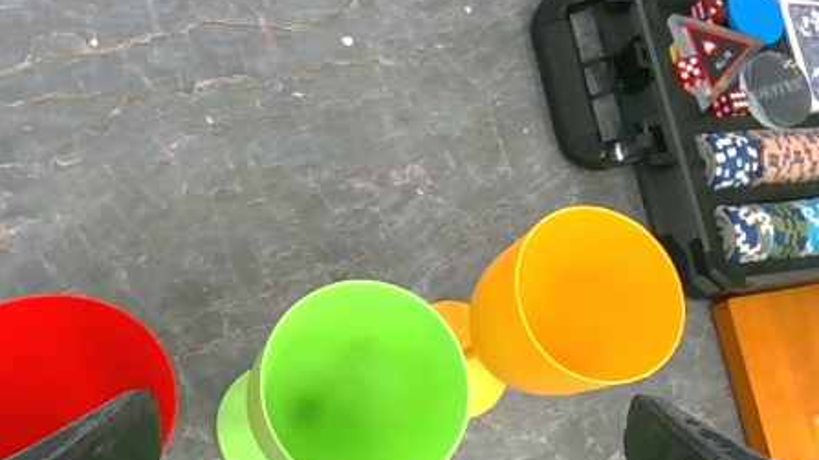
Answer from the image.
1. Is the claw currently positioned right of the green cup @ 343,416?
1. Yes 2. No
1
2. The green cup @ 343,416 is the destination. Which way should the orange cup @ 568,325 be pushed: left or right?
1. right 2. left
2
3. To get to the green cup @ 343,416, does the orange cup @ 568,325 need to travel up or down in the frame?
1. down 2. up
1
